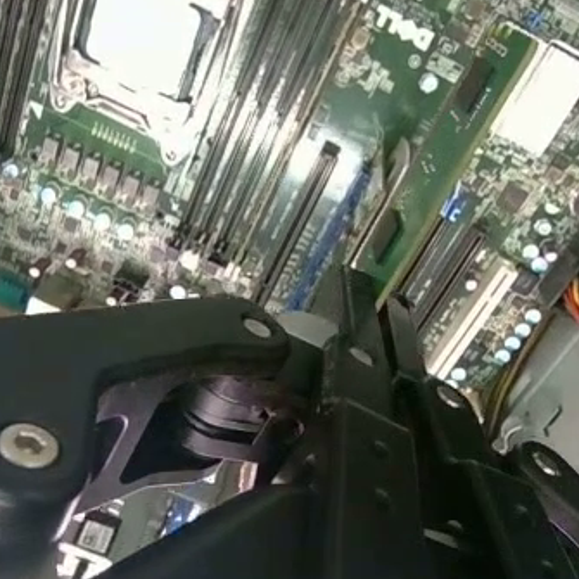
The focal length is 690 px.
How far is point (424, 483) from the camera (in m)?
0.112
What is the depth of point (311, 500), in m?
0.086
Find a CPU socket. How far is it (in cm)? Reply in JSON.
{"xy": [156, 9], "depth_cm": 28.9}
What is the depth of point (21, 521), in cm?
6.7
